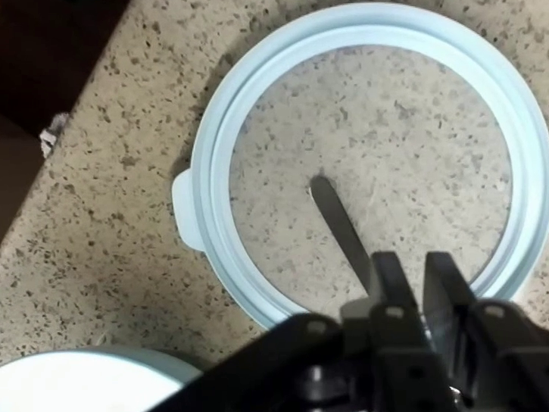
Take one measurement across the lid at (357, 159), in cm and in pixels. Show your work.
Physical span ≈ 19.4 cm
Opposite edges: (175, 181), (548, 137)
Span in the image = √((548 − 175)² + (181 − 137)²) = 376 px
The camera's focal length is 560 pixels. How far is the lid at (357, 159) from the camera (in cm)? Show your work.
Depth = focal length × physical span / span in the image = 560 × 19.4 / 376 = 28.9 cm
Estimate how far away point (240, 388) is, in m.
0.101
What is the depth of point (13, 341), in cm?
35.9
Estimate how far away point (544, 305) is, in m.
0.305
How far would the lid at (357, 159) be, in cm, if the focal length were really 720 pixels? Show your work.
Depth = focal length × physical span / span in the image = 720 × 19.4 / 376 = 37.1 cm
